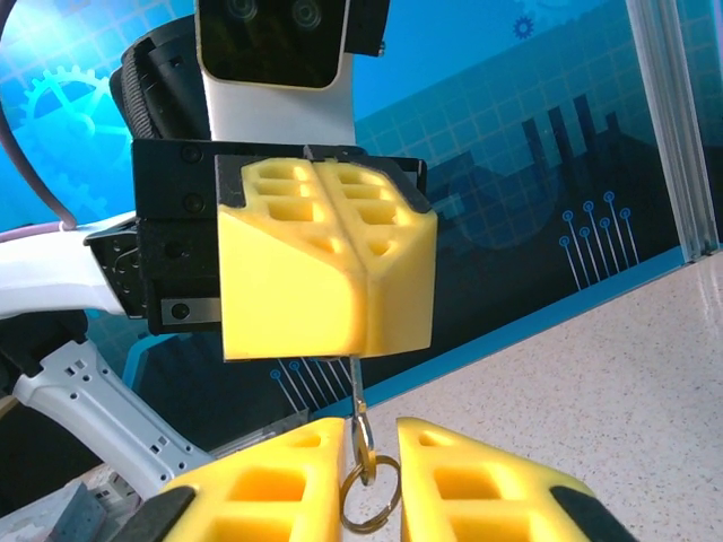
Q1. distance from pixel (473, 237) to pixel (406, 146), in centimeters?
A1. 18.6 centimeters

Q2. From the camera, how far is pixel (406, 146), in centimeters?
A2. 67.7 centimeters

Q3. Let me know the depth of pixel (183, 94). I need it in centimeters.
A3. 19.3 centimeters

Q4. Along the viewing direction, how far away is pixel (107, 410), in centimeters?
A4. 40.2 centimeters

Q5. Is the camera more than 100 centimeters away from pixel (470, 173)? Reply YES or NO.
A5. NO

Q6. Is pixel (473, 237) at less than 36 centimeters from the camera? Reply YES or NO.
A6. NO

